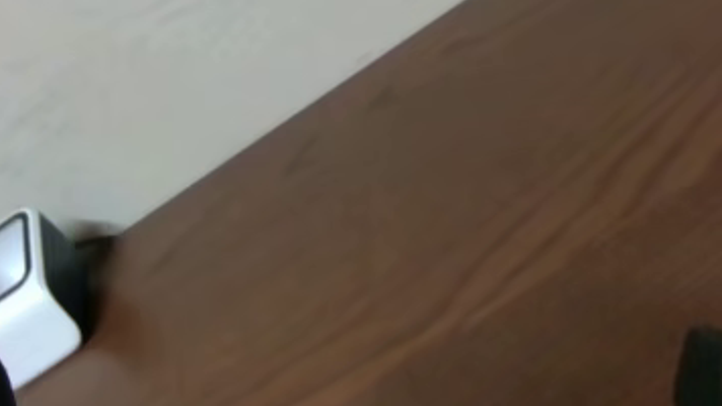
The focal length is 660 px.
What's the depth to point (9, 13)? About 52.0 centimeters from the camera.
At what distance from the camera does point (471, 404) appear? That's 28.4 centimeters.
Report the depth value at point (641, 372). Depth: 25.6 centimeters.
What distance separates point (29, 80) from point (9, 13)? approx 5.8 centimeters
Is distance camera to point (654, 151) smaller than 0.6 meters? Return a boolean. True
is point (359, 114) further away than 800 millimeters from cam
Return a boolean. False
